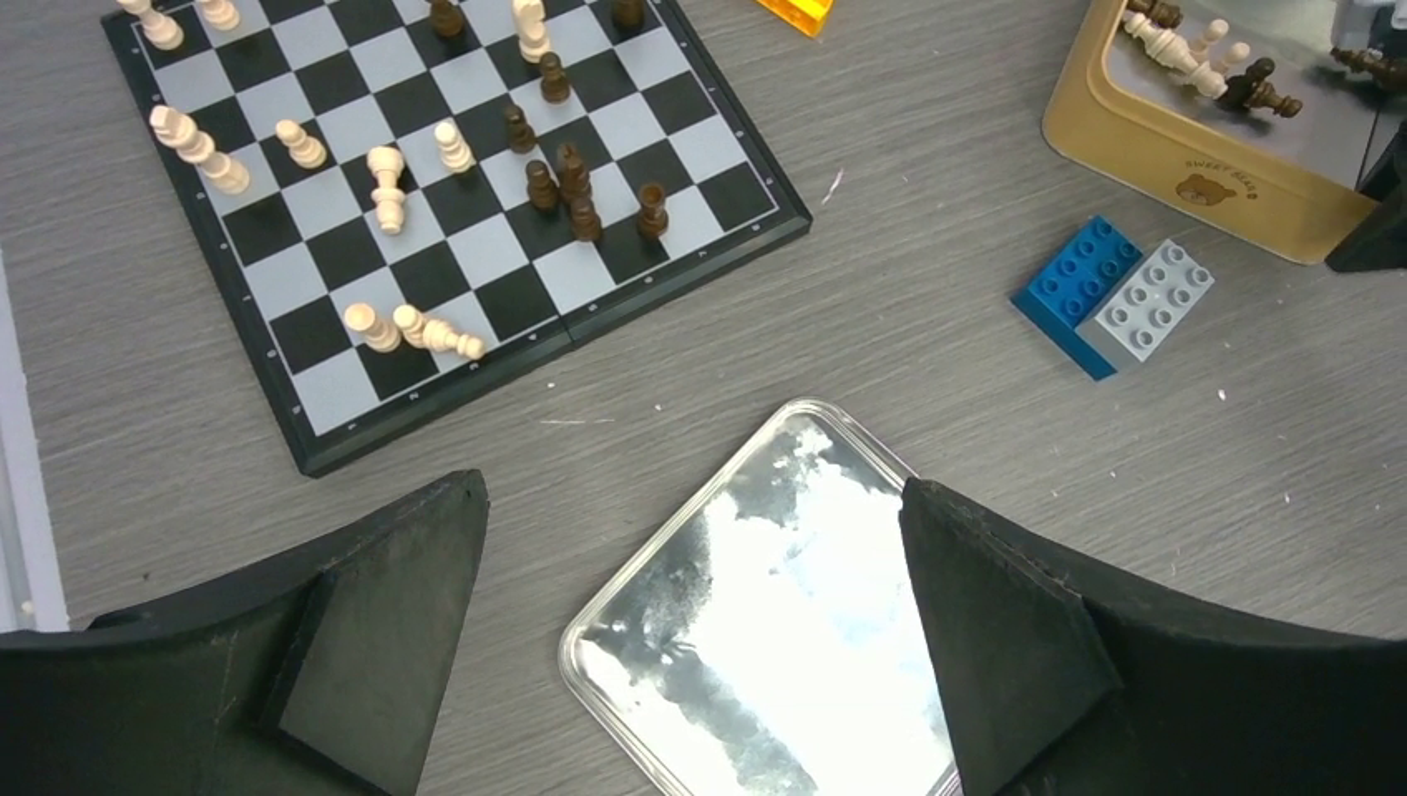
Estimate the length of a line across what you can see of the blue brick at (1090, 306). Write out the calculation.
Actual size ≈ 6.8 cm
Edges: (1055, 342), (1141, 255)
Size in the image = √((1141 - 1055)² + (342 - 255)²) = 122 px
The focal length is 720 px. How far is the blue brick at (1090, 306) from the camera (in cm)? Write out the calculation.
Depth = focal length · actual size / size in the image = 720 · 6.8 / 122 = 40.1 cm
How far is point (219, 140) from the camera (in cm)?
37.1
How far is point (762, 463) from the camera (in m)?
0.365
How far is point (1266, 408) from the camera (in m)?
0.388
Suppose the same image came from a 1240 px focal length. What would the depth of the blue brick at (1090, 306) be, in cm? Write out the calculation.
Depth = focal length · actual size / size in the image = 1240 · 6.8 / 122 = 69.1 cm
